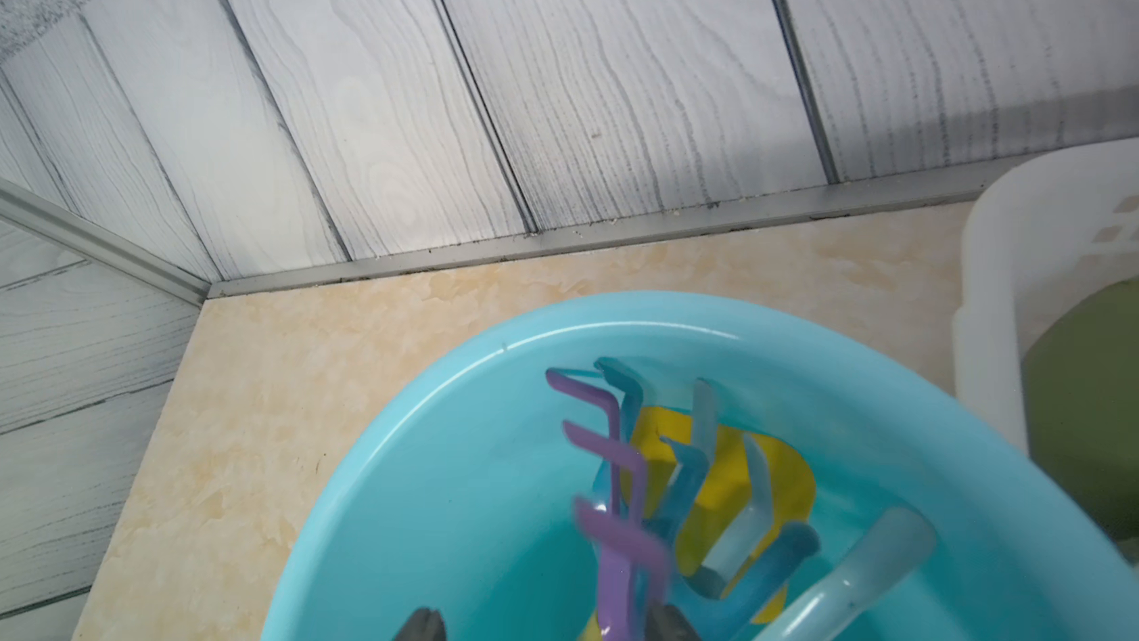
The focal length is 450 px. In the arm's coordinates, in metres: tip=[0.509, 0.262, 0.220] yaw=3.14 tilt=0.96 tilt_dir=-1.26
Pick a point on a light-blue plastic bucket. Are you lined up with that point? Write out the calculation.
Light-blue plastic bucket: at (1016, 573)
Going straight down, the gripper lands at: (686, 593)
Error right in the image ≈ 0.087 m
Error up in the image ≈ 0.008 m
Image right, in the arm's axes = (cos(yaw), sin(yaw)) = (cos(3.14), sin(3.14)) = (-1.000, 0.002)
Image up, in the arm's axes = (-sin(yaw), cos(yaw)) = (-0.002, -1.000)
Move = error right × image right + error up × image up = 0.087 × (-1.000, 0.002) + 0.008 × (-0.002, -1.000) = (-0.087, -0.008) m
New position = tip + move = (0.509, 0.262) + (-0.087, -0.008) = (0.422, 0.254) m
Length of the move = √((-0.087)² + (-0.008)²) = 0.087 m
Lined up (within 0.02 m)? 0.087 ≥ 0.02, so no
